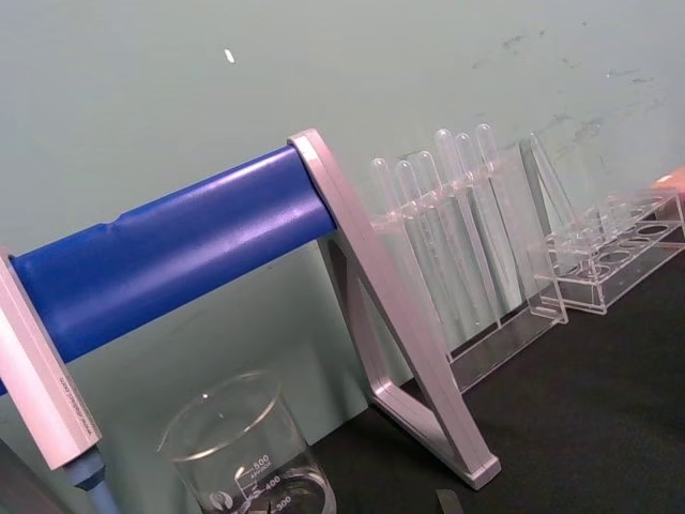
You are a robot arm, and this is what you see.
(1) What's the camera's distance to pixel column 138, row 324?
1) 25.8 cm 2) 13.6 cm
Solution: 1
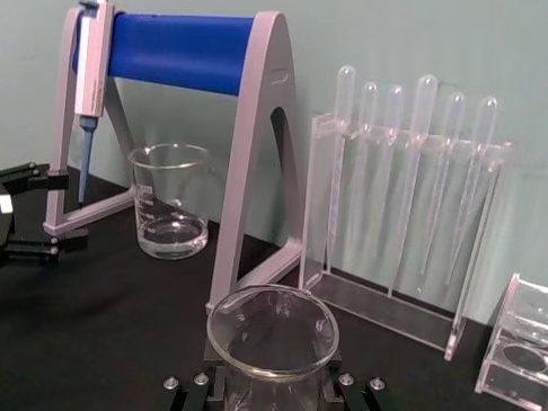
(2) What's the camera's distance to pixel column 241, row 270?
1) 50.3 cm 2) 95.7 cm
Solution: 1
